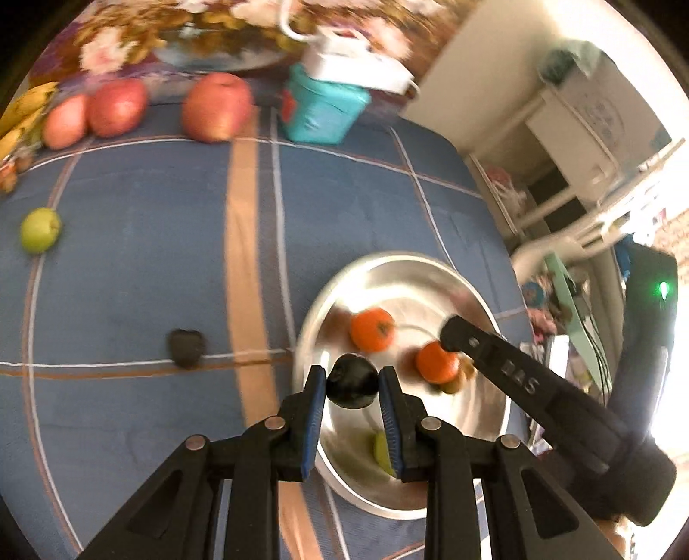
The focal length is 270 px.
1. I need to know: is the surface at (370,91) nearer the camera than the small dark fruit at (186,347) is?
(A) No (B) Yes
A
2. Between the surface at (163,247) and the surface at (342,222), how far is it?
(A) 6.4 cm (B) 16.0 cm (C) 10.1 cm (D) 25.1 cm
B
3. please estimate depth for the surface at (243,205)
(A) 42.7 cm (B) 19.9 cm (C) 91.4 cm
B
